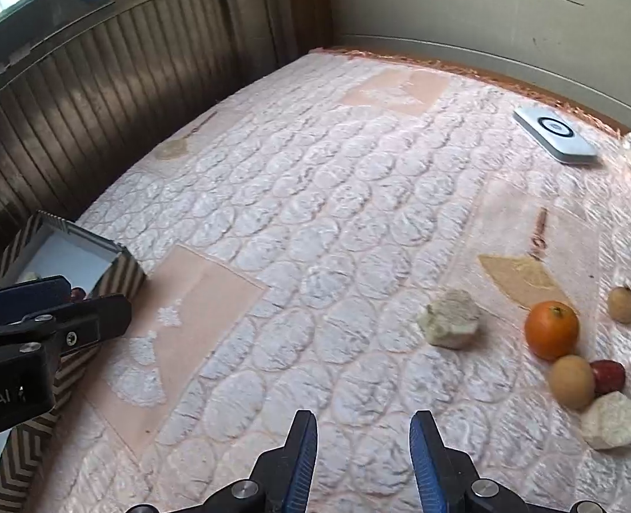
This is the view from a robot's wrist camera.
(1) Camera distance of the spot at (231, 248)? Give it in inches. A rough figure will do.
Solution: It's about 10 inches away.
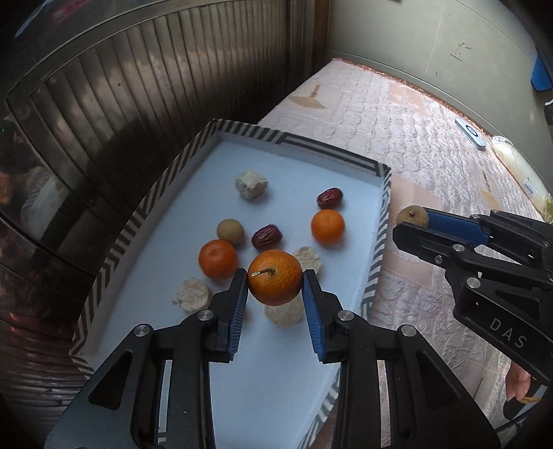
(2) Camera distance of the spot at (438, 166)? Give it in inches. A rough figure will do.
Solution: It's about 10 inches away.
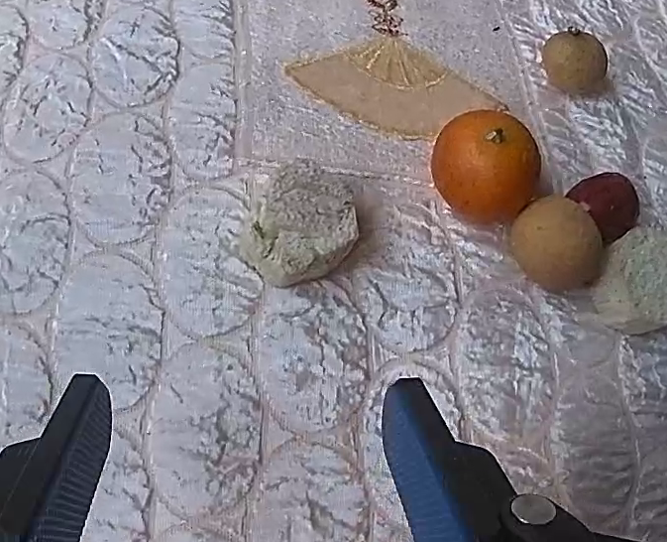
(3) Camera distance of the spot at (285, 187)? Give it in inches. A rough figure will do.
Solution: It's about 6 inches away.
